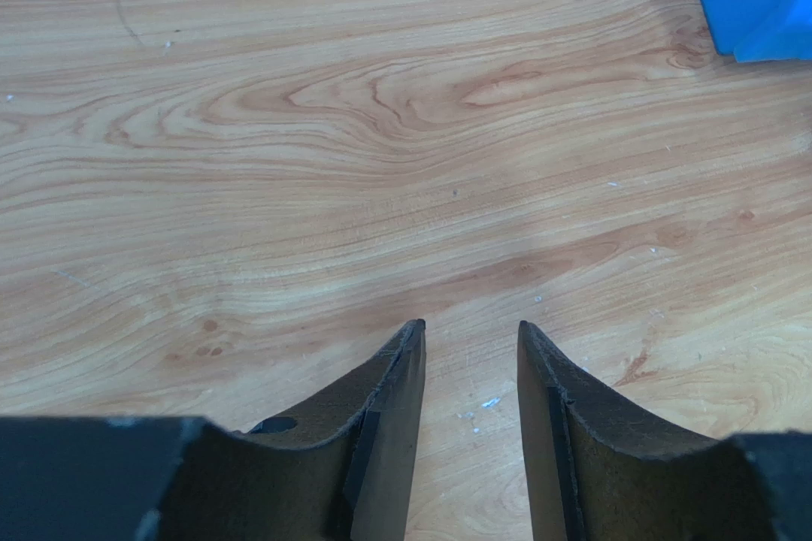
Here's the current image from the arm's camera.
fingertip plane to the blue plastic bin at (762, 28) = 0.170 metres
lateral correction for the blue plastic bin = 0.144 metres to the right
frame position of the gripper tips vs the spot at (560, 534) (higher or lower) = higher
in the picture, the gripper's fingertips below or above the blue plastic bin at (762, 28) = below
